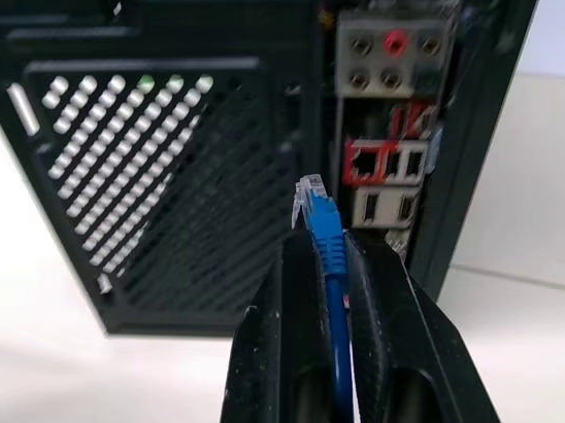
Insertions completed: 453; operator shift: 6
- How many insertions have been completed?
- 453 insertions have been completed.
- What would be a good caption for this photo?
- A gripper holds a blue network cable in front of the back of a computer case.
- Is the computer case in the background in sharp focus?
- No, the computer case looks blurry.
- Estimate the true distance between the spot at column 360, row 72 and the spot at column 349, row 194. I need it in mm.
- 57 mm
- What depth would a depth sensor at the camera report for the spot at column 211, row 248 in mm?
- 207 mm
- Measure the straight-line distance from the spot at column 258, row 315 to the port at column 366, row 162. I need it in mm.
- 118 mm
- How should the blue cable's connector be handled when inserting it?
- Line it up straight with a matching port and push gently without forcing it, so the clip isn't damaged.
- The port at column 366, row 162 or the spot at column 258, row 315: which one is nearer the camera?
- the spot at column 258, row 315
